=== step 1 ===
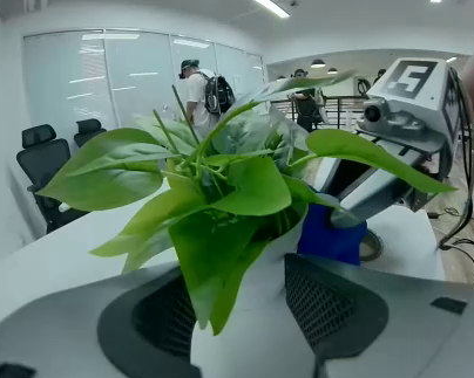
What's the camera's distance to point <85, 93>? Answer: 1.66 metres
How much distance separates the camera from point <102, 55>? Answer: 1.64 metres
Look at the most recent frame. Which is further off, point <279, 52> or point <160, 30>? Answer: Point <279, 52>
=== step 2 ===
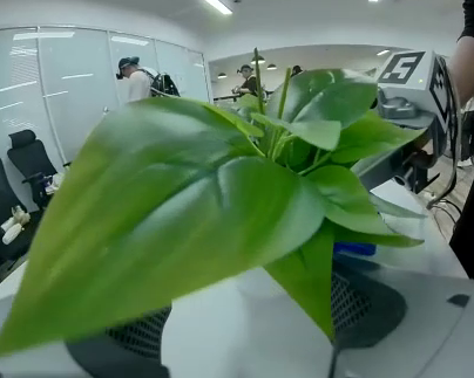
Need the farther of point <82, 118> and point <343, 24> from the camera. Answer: Point <343, 24>
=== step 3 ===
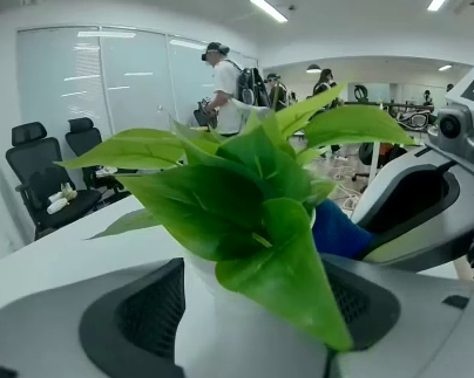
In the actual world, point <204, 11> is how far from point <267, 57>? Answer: 2.32 metres
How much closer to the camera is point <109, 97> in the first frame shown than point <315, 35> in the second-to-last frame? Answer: 1.35 metres
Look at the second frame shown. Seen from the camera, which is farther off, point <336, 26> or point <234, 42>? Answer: Point <234, 42>
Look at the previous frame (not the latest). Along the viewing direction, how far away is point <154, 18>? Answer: 2.36 metres
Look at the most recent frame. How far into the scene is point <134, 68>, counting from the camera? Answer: 2.02 metres
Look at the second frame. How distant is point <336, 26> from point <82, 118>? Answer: 5.54 metres
